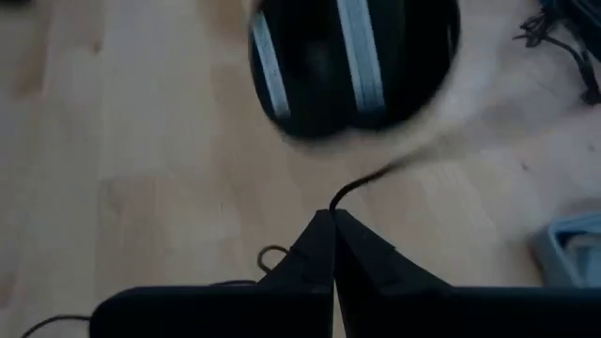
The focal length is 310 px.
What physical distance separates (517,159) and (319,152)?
0.161m

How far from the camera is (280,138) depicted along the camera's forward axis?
23.4 centimetres

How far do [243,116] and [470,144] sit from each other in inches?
7.25

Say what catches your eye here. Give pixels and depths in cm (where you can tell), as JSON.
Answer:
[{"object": "thin cord", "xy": [362, 183]}, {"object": "round black spool", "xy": [352, 61]}, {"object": "wooden table", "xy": [141, 141], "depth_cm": 22.3}]

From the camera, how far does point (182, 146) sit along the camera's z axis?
224 mm

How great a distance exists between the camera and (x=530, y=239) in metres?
0.212

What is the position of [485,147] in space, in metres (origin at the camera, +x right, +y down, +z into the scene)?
(0.148, -0.018, 0.246)

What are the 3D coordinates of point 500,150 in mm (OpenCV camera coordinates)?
(161, -16, 246)

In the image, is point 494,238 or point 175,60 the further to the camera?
point 175,60

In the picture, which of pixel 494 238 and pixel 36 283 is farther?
pixel 494 238

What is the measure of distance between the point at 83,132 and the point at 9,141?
0.155 feet

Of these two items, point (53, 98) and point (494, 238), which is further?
point (53, 98)

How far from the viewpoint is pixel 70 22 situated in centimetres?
27.4

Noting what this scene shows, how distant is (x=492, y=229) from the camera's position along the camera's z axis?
0.213m

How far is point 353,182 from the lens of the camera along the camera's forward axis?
0.222 metres

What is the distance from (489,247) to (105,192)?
0.857 ft

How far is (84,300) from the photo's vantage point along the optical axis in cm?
17.2

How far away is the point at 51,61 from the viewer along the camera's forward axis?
0.251m
